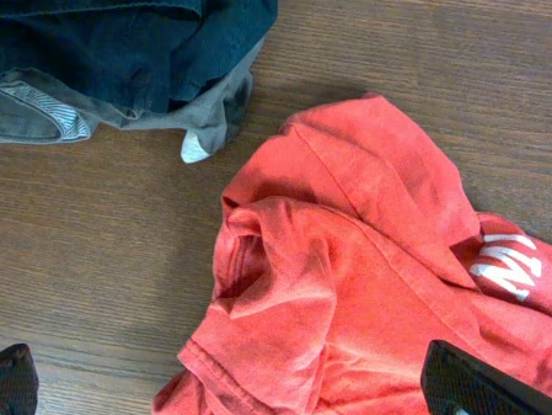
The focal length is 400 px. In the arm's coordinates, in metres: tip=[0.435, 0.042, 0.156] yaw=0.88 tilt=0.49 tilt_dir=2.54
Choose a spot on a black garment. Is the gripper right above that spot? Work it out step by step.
Black garment: at (137, 53)
Spot straight below the gripper: (240, 297)
Gap right in the image ≈ -0.048 m
Gap up in the image ≈ 0.112 m
Image right, in the arm's axes = (cos(yaw), sin(yaw)) = (cos(0.88), sin(0.88)) = (0.637, 0.771)
Image up, in the arm's axes = (-sin(yaw), cos(yaw)) = (-0.771, 0.637)
Move = gap right × image right + gap up × image up = -0.048 × (0.637, 0.771) + 0.112 × (-0.771, 0.637) = (-0.117, 0.034) m
Goal = tip + move = (0.435, 0.042) + (-0.117, 0.034) = (0.318, 0.076) m
Length of the move = √((-0.117)² + 0.034²) = 0.122 m
Lined up (within 0.02 m)? 0.122 ≥ 0.02, so no
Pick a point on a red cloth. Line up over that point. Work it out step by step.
Red cloth: at (366, 269)
Spot straight below the gripper: (240, 297)
Gap right in the image ≈ 0.069 m
Gap up in the image ≈ 0.013 m
Image right, in the arm's axes = (cos(yaw), sin(yaw)) = (cos(0.88), sin(0.88)) = (0.637, 0.771)
Image up, in the arm's axes = (-sin(yaw), cos(yaw)) = (-0.771, 0.637)
Move = gap right × image right + gap up × image up = 0.069 × (0.637, 0.771) + 0.013 × (-0.771, 0.637) = (0.034, 0.061) m
Goal = tip + move = (0.435, 0.042) + (0.034, 0.061) = (0.469, 0.103) m
Length of the move = √(0.034² + 0.061²) = 0.070 m
Already lined up (within 0.02 m)? 0.070 ≥ 0.02, so no
